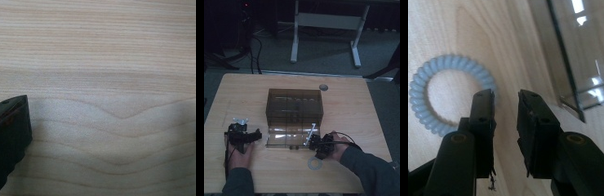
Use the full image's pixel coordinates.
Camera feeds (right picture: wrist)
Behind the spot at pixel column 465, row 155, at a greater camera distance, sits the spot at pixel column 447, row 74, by 6 centimetres.
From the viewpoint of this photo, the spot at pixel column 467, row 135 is 7 centimetres away.
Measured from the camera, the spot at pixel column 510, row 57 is 13 centimetres away.
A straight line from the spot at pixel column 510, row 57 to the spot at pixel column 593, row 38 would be 5 centimetres long.
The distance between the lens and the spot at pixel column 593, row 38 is 13 centimetres.
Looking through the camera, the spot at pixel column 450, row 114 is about 13 centimetres away.
